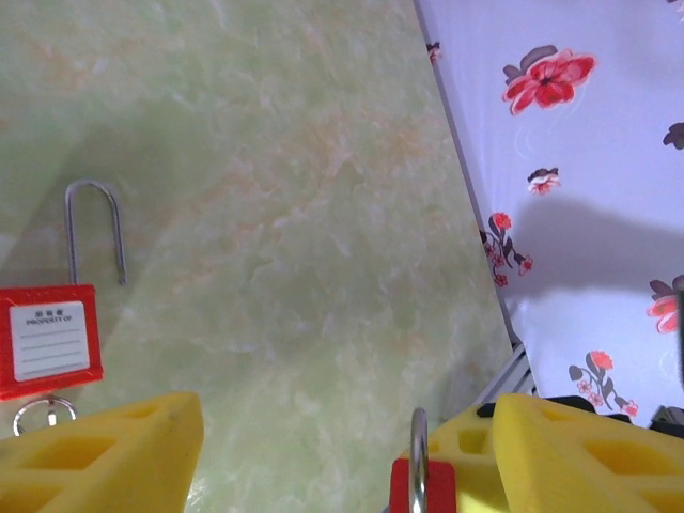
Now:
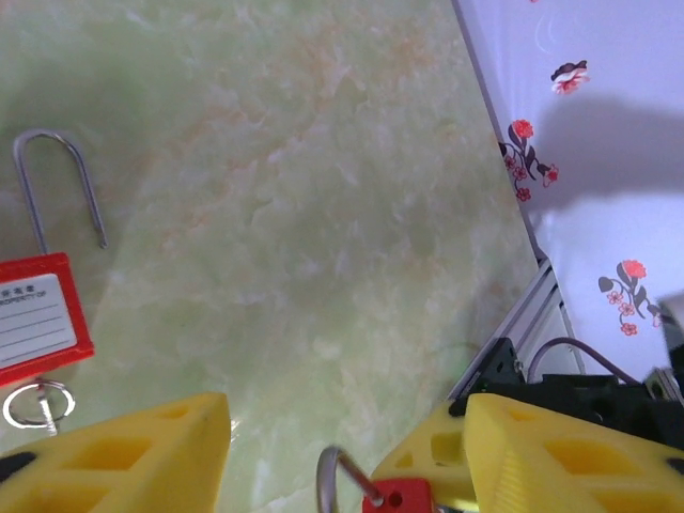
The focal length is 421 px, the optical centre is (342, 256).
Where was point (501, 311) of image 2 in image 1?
[475, 389]
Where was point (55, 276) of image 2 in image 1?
[81, 304]
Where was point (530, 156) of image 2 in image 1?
[508, 246]
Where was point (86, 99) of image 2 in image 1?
[128, 159]
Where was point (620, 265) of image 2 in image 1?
[589, 355]
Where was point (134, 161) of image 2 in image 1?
[159, 214]
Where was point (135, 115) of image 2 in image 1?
[166, 176]
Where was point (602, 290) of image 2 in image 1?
[572, 378]
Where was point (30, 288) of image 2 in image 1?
[60, 312]
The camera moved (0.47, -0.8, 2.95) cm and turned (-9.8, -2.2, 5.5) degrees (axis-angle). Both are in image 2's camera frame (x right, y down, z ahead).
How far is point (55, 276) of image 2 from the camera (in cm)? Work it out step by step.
Same point in image 1: (81, 304)
Lens distortion: small
Corrected for the turn = (81, 304) rotated by (9.8, 2.2, -5.5) degrees = (107, 255)
Parallax in x = 107 - 55 = 52 px
Pixels from centre = 107 - 342 = -235 px
Depth = (focal length * move right - pixels from centre * move ahead) / parallax = (421 * 0.47 - (-235) * 2.95) / 52 = (197.87 - (-693.25)) / 52 = 891.12 / 52 = 17.1 cm
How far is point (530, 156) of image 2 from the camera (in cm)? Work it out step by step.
Same point in image 1: (508, 246)
Lens distortion: small
Corrected for the turn = (508, 246) rotated by (9.8, 2.2, -5.5) degrees = (526, 155)
Parallax in x = 526 - 530 = -4 px, too small to triangulate
Depth: about 60.1 cm
